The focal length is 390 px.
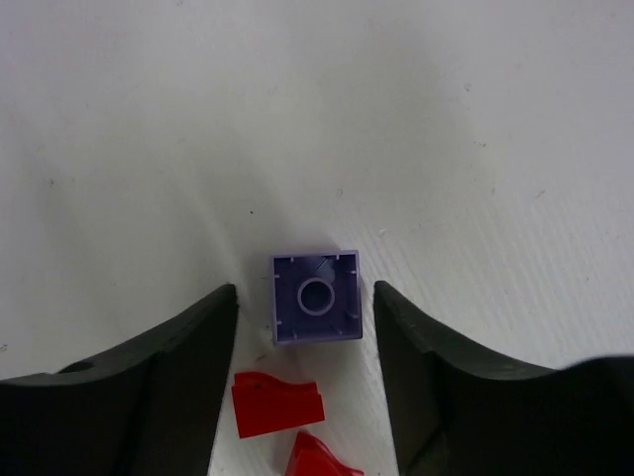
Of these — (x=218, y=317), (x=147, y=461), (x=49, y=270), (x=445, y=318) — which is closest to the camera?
(x=147, y=461)

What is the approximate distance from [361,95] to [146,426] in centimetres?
14.1

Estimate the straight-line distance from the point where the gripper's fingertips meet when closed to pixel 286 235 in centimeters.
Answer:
2.4

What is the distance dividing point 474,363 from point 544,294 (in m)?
0.124

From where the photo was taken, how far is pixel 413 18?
16.8 cm

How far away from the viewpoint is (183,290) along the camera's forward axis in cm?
15.2

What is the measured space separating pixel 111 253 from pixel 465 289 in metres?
0.144

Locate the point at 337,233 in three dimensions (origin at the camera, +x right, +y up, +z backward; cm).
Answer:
(0.8, 0.3, -16.1)

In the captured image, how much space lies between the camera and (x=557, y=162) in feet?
0.578

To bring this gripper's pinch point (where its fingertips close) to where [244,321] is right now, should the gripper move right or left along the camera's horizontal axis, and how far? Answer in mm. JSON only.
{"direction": "left", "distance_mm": 24}

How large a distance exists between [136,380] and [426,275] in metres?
0.126

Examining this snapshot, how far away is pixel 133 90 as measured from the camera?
151 mm

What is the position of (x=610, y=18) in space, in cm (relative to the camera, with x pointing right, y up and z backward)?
(13.7, 10.4, -18.2)

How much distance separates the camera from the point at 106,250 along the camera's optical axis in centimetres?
14.8

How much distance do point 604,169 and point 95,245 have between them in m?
0.223

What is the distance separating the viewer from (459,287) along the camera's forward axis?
168 mm

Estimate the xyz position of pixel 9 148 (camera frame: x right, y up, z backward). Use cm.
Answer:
(-11.5, 3.4, -14.4)

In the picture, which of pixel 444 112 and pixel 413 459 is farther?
pixel 444 112

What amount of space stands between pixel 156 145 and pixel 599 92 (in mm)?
199

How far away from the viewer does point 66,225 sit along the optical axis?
0.146m

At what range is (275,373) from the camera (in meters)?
0.156

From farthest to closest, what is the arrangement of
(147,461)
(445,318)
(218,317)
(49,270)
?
(445,318)
(49,270)
(218,317)
(147,461)

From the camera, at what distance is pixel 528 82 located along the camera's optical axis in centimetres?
17.5

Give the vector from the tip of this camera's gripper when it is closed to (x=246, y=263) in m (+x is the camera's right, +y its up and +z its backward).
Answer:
(-0.024, 0.010, -0.006)

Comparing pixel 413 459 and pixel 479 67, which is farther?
pixel 479 67

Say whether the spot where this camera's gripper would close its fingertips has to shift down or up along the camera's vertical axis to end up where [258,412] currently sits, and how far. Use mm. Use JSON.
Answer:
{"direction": "down", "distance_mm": 42}

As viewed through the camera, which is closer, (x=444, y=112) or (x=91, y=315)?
(x=91, y=315)
